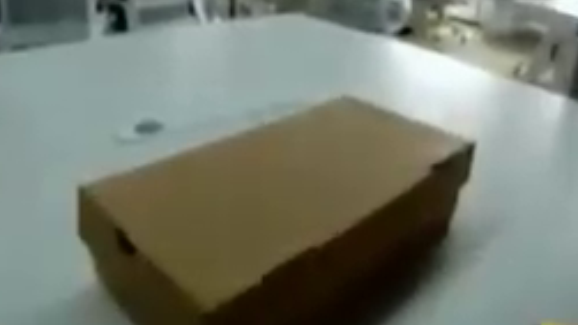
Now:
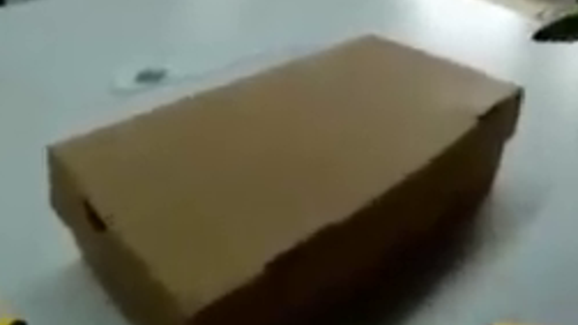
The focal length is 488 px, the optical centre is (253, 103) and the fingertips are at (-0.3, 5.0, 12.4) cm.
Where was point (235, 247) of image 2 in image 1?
[239, 262]
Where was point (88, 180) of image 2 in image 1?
[118, 214]
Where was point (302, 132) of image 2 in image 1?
[285, 182]
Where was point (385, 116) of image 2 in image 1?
[357, 165]
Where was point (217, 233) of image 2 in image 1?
[222, 256]
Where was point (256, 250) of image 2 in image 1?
[255, 265]
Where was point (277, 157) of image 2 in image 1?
[266, 201]
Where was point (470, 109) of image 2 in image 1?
[427, 160]
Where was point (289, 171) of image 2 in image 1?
[275, 211]
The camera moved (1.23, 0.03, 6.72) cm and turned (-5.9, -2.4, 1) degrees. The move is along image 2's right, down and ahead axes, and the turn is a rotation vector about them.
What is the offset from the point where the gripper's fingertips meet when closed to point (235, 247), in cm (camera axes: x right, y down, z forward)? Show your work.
Same point in image 1: (239, 262)
Lens distortion: too large to triangulate
Depth ≈ 20.0 cm
Right of the camera ≈ -0.8 cm
Down from the camera ≈ 6.1 cm
From the fingertips = (right, down, depth) − fingertips = (-0.8, 6.1, 20.0) − (-0.3, 5.0, 12.4) = (-0.5, 1.1, 7.6) cm
Would closing now pinch that exact spot? no
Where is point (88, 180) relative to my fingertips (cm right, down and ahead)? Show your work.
Same point in image 1: (118, 214)
Lens distortion: small
With the camera's turn undone = (118, 214) rotated by (5.9, 2.4, -1) degrees = (143, 163)
Disparity in x = 143 − 88 = 55 px
Pixels from centre = 143 − 253 = -110 px
Depth = (focal length × move right − pixels from centre × move ahead) ÷ disparity = (488 × 1.23 − (-110) × 6.72) ÷ 55 = (600.24 − (-739.2)) ÷ 55 = 1339.44 ÷ 55 = 24.4 cm
Right of the camera ≈ -8.7 cm
Down from the camera ≈ 4.1 cm
From the fingertips = (right, down, depth) − fingertips = (-8.7, 4.1, 24.4) − (-0.3, 5.0, 12.4) = (-8.4, -0.9, 12.0) cm
Would closing now pinch that exact spot? no
